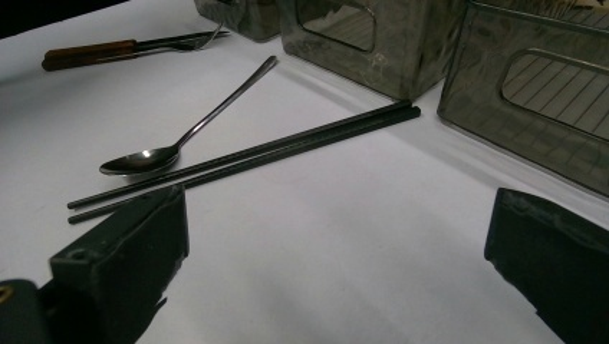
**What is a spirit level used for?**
It is used to check whether a surface is perfectly horizontal or vertical.

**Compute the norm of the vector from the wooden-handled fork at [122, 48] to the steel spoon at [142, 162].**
Roughly 21.0 centimeters.

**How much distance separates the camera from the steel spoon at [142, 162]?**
Roughly 20.6 centimeters.

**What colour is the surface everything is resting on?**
White

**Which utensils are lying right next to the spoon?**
A pair of chopsticks

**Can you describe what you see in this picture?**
Some cutlery, including a metal spoon and a pair of dark chopsticks, lies on a white surface near see-through bins, with my gripper's jaws in the foreground.

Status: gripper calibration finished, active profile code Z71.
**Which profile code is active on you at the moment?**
The active profile code is Z71.

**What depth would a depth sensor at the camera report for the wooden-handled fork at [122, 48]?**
Roughly 34.1 centimeters.

